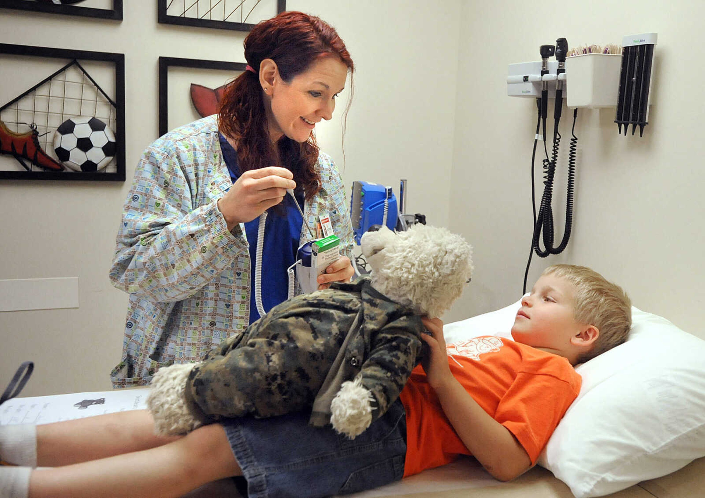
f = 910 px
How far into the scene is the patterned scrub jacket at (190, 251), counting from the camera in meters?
1.66 m
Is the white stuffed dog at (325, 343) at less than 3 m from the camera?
Yep
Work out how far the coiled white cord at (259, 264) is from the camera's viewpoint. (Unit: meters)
1.80 m
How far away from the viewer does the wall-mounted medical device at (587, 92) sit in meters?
1.95 m
